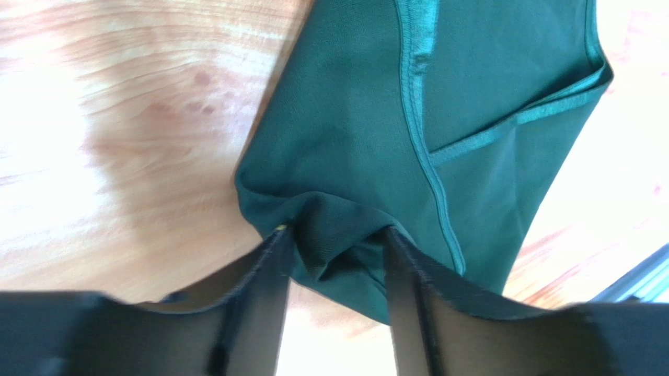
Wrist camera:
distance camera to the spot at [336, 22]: 144 millimeters
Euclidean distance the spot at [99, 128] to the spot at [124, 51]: 27 millimeters
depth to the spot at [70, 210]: 115 millimeters
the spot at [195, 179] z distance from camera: 134 millimeters
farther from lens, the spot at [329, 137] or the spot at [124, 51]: the spot at [329, 137]
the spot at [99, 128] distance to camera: 113 millimeters
